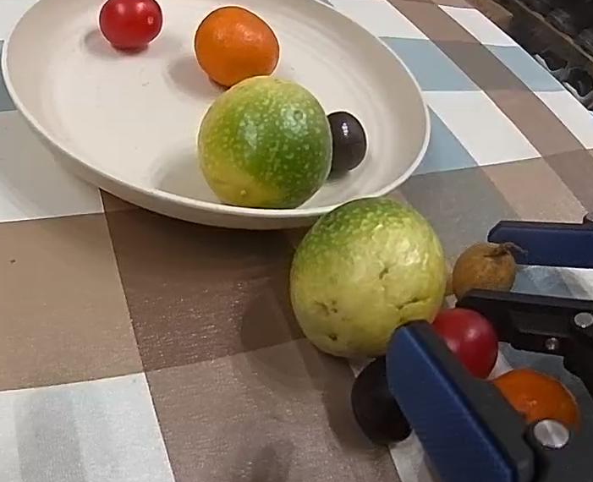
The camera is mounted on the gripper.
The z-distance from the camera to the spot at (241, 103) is 17 cm.
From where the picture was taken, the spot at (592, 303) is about 16 cm away.
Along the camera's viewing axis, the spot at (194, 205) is 16 cm out.
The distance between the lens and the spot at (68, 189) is 18 cm.
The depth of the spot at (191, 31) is 27 cm.
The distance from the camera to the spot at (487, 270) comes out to 19 cm.
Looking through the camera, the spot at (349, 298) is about 14 cm away.
